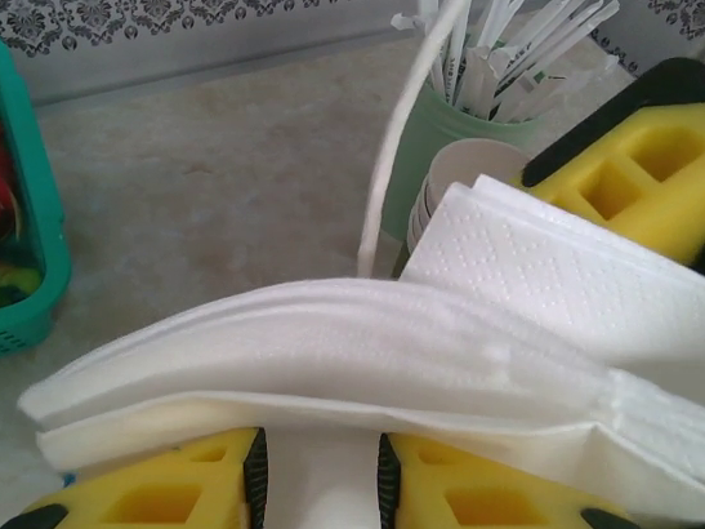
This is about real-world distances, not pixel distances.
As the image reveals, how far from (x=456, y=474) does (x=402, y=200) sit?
15.10 inches

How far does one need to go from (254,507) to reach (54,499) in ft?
0.10

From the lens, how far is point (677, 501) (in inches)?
3.06

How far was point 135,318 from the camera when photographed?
0.39 metres

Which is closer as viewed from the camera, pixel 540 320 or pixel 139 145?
pixel 540 320

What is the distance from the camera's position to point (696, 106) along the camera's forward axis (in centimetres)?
9.6

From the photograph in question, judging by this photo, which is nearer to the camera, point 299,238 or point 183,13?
point 299,238

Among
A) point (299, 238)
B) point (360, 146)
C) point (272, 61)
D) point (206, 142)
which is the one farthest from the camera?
point (272, 61)

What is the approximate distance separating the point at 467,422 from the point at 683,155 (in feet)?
0.21

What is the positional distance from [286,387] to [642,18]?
87.6cm

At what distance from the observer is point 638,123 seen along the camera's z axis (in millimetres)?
99

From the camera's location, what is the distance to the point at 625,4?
2.509 ft

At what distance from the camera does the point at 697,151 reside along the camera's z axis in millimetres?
94

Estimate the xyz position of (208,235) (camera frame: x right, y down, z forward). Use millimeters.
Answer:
(-128, -26, 444)

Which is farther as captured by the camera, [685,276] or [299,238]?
[299,238]

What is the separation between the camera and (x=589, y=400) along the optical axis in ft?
0.25

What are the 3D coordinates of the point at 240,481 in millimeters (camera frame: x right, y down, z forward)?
(-16, 31, 71)

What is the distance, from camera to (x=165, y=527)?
2.31 inches

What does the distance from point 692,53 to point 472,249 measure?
815 millimetres

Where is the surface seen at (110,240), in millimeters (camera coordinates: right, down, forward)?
(-208, -20, 421)

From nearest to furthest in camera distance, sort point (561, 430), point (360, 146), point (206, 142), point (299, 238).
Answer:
point (561, 430) < point (299, 238) < point (206, 142) < point (360, 146)

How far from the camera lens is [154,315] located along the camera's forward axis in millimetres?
396
